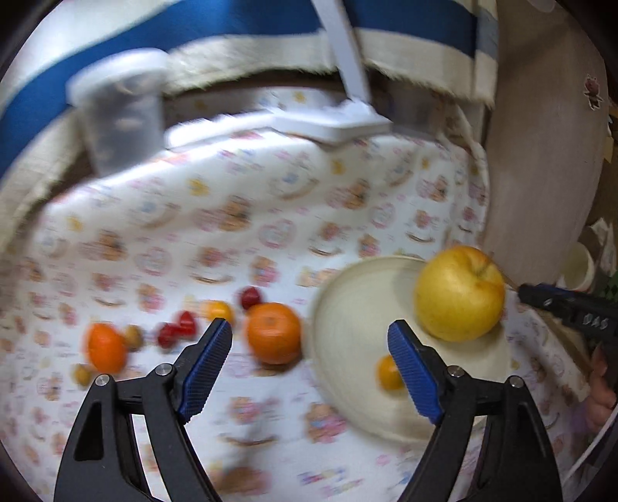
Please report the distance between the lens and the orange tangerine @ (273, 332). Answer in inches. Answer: 6.6
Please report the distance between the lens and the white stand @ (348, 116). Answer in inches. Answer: 8.4
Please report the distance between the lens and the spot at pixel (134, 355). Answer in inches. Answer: 6.7
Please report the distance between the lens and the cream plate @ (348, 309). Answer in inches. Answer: 8.8
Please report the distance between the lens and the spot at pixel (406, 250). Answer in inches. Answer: 11.7
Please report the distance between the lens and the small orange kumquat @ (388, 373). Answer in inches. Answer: 5.7
